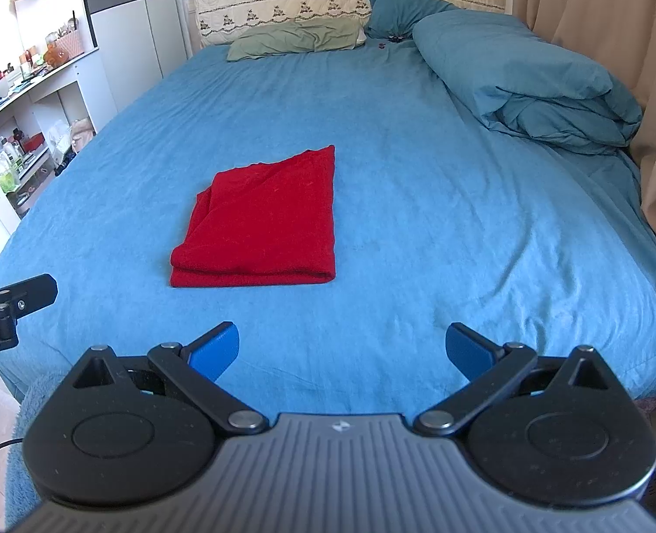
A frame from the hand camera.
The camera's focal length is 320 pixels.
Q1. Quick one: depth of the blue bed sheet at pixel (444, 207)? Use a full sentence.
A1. The blue bed sheet at pixel (444, 207) has a depth from the camera of 21.0in.

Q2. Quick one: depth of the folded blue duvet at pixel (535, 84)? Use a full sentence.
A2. The folded blue duvet at pixel (535, 84) has a depth from the camera of 23.0in.

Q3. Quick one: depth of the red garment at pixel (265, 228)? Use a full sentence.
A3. The red garment at pixel (265, 228) has a depth from the camera of 19.9in.

